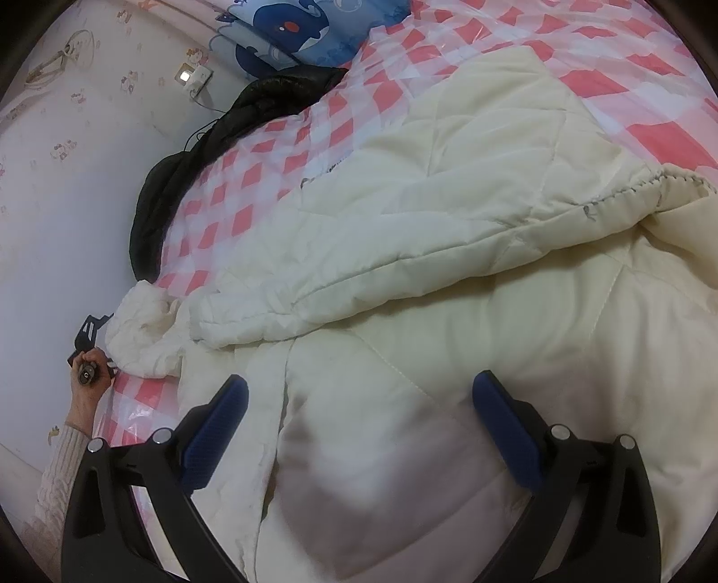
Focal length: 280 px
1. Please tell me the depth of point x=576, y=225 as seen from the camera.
The camera is 8.1 cm from point x=576, y=225.
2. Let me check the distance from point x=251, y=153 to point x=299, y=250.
About 47.7 cm apart.
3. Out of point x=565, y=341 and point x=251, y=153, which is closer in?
Point x=565, y=341 sits closer.
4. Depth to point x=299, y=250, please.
It's roughly 22.3 cm from the lens.
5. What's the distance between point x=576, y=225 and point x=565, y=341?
4.6 cm or so.
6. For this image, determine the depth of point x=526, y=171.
I'd estimate 9.5 cm.
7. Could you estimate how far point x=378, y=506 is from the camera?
It's roughly 9.0 cm from the lens.
